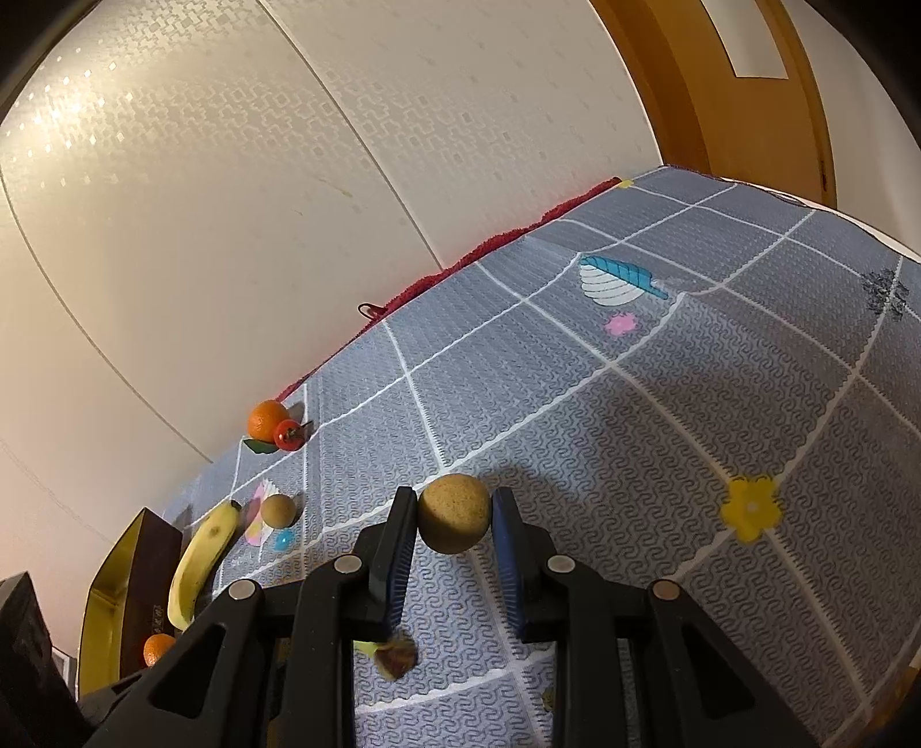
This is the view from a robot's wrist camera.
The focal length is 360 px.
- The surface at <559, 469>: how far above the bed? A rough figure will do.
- roughly 0 cm
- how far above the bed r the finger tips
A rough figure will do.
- roughly 3 cm
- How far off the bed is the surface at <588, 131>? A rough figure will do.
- roughly 8 cm
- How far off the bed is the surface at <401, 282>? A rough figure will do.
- roughly 2 cm
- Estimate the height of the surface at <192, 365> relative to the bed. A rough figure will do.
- roughly 10 cm
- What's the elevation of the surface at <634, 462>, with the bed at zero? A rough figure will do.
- roughly 0 cm
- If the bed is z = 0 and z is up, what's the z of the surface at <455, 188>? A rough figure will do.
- roughly 8 cm
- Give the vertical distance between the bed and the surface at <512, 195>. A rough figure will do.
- roughly 4 cm
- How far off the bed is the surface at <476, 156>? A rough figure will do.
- roughly 10 cm
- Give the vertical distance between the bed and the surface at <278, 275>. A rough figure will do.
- roughly 11 cm
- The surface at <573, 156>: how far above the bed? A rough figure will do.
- roughly 5 cm
